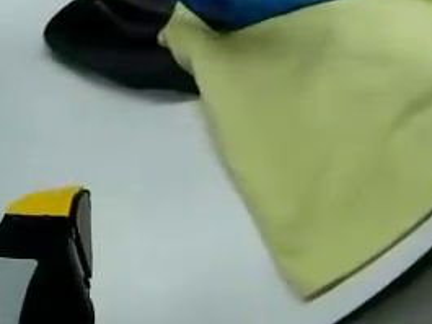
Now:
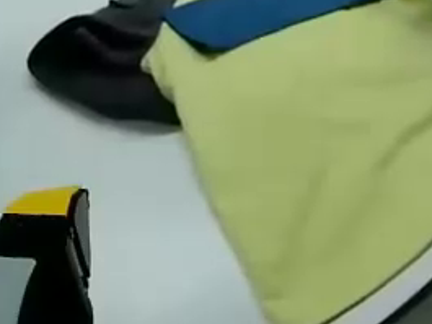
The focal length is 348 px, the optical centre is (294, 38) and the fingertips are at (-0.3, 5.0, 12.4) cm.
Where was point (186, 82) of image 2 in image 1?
[202, 56]
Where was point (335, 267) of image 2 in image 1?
[346, 228]
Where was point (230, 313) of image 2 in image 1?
[247, 272]
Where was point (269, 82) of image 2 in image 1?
[281, 58]
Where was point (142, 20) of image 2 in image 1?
out of view
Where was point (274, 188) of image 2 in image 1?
[288, 154]
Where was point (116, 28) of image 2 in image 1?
[132, 3]
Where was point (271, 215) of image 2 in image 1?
[285, 179]
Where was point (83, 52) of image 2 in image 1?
[100, 25]
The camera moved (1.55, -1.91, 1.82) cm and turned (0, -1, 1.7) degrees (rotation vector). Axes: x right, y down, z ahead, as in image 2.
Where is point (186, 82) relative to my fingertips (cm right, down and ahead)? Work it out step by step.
In image 1: (202, 56)
Lens distortion: too large to triangulate
Depth by eye ≈ 27.6 cm
Right of the camera ≈ -8.9 cm
Down from the camera ≈ 3.7 cm
From the fingertips = (right, down, depth) − fingertips = (-8.9, 3.7, 27.6) − (-0.3, 5.0, 12.4) = (-8.6, -1.3, 15.2) cm
Is that point where the fingertips would close? no
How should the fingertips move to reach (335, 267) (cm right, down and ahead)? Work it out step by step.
In image 1: (346, 228)
Lens distortion: too large to triangulate
Depth by eye ≈ 17.6 cm
Right of the camera ≈ 2.4 cm
Down from the camera ≈ 13.9 cm
From the fingertips = (right, down, depth) − fingertips = (2.4, 13.9, 17.6) − (-0.3, 5.0, 12.4) = (2.7, 8.9, 5.2) cm
Is that point where the fingertips would close? no
